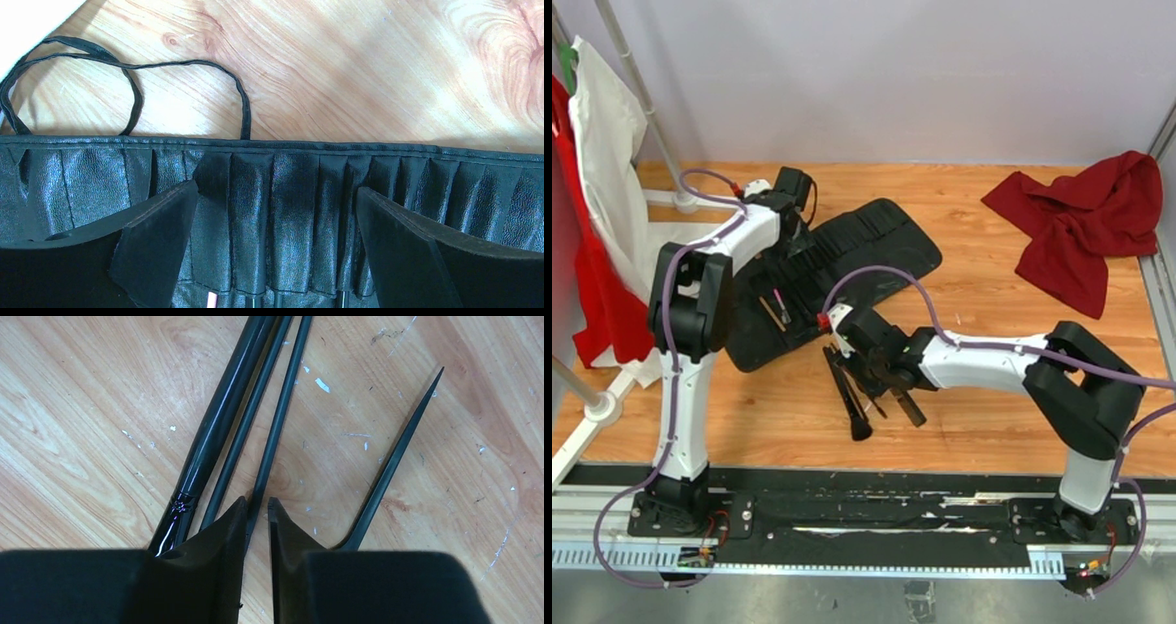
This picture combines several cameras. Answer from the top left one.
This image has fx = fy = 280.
Relative to the gripper, how far over to the left or right is the black pleated fabric case located at column 289, row 186? Answer in a sentence.
Answer:
The horizontal offset in the image from the tool tip to the black pleated fabric case located at column 289, row 186 is 0.007m right.
The black pleated fabric case located at column 289, row 186 is how far from the camera? Answer in a sentence.
Answer:
From the viewpoint of this photo, the black pleated fabric case located at column 289, row 186 is 0.145m away.
